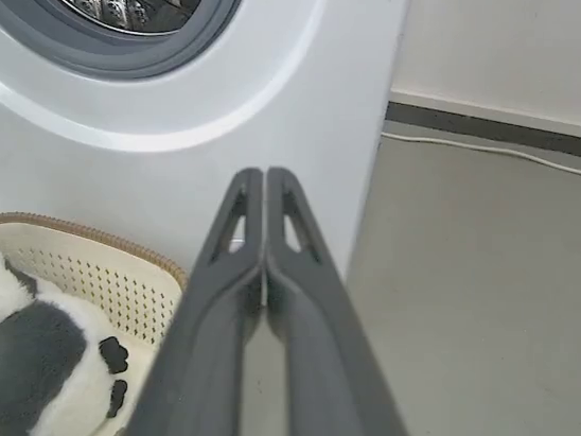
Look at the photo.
**Question:** how far point column 516, row 13 from point column 56, row 84
Measure in millimeters. Tell me briefly.
**Answer:** Roughly 737 millimetres in a straight line.

**Question:** how far point column 432, row 114 from point column 531, row 202
Measure in millimeters. Tell me briefly.
**Answer:** Roughly 243 millimetres in a straight line.

**Question:** how far point column 12, row 4 from point column 144, row 213
Measure in millimeters. Tell me briefly.
**Answer:** Roughly 272 millimetres in a straight line.

**Question:** Which one is deeper in the image, point column 432, row 114 or point column 516, row 13? Tell me briefly.
**Answer:** Farther: point column 432, row 114

**Question:** Find the distance between point column 56, row 84 and the camera. Measure in millimeters. Tell me briefly.
**Answer:** 539 millimetres from the camera.

**Question:** Which is further into the scene, point column 144, row 213 or point column 531, row 202? Answer in a sentence.
**Answer:** Point column 531, row 202 sits farther back.

**Question:** Give me the depth of point column 203, row 92. Measure in millimeters. Answer in a sentence.
**Answer:** I'd say 497 millimetres.

**Question:** Depth of point column 12, row 4 from the viewer (millimeters)? Tell me briefly.
**Answer:** About 498 millimetres from the camera.

